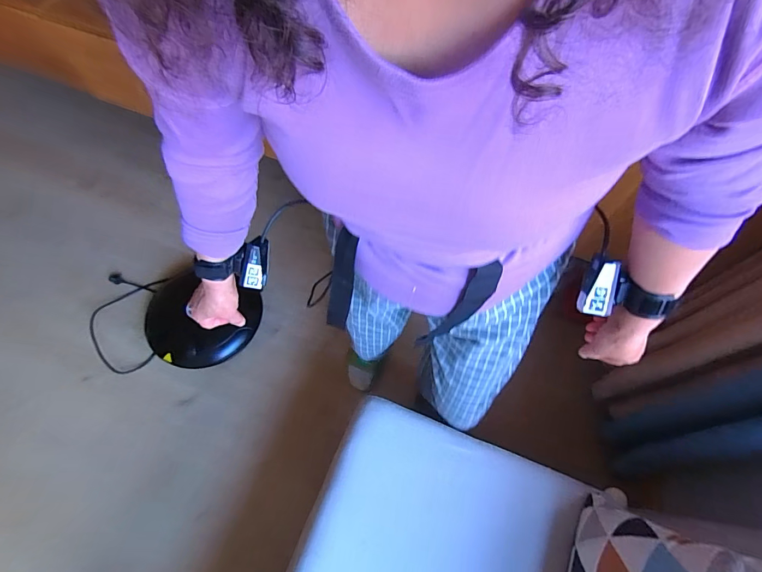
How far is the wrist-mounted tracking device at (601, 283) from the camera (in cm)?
44.4
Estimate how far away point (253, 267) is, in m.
0.516
